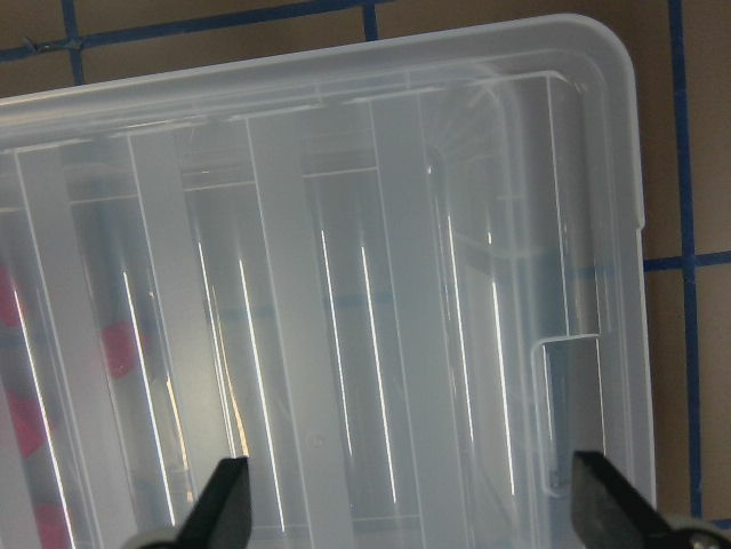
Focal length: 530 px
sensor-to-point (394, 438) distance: 46.0 cm
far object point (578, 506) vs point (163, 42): Point (163, 42)
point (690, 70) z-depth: 41.4 cm
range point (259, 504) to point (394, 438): 13.7 cm
